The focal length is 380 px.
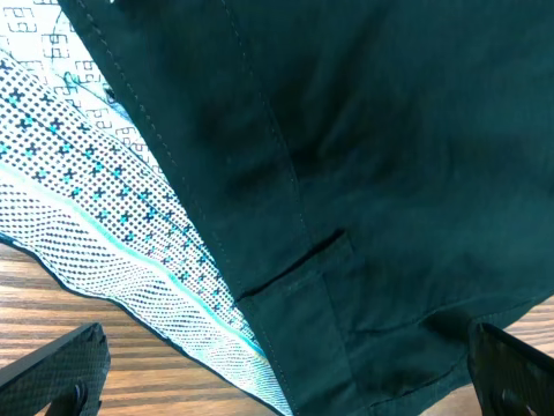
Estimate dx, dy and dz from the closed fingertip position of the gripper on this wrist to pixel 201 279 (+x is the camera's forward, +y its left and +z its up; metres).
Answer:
(0.048, 0.031, 0.007)

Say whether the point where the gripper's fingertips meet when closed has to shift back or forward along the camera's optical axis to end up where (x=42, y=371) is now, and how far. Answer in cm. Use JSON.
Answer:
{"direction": "back", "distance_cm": 2.2}

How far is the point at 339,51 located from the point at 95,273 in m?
0.108

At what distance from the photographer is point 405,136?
150mm

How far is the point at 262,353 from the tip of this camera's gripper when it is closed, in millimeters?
90

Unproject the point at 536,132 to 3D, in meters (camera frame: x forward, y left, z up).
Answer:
(0.182, -0.131, 0.038)

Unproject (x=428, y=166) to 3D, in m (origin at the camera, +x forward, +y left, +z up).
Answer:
(0.161, -0.067, 0.018)

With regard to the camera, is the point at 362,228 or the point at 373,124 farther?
the point at 362,228

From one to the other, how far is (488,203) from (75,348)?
187 mm

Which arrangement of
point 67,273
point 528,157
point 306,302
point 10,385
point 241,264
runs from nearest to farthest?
point 10,385
point 67,273
point 241,264
point 306,302
point 528,157

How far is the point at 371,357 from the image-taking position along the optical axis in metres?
0.192

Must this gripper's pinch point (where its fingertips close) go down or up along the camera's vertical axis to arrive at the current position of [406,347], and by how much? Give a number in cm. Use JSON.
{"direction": "down", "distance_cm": 4.2}

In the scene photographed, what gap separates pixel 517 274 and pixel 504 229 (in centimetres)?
4.6

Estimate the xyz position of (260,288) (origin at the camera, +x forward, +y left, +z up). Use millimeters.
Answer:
(154, 7, -33)

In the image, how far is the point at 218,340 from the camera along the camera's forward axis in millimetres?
162

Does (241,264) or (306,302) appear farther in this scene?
(306,302)

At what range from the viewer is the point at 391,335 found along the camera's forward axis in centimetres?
19.3

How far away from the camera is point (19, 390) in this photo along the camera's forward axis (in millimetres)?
67

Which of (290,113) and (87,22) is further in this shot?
(290,113)

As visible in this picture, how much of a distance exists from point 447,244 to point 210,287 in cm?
12.2

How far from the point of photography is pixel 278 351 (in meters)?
0.170

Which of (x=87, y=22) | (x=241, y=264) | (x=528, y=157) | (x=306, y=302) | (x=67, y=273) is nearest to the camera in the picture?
(x=87, y=22)

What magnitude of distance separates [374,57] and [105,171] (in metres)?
0.095

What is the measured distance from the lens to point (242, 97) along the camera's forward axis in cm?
11.7

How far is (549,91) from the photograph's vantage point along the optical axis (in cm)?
17.5

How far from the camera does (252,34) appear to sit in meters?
0.108

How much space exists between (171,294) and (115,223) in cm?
3.6
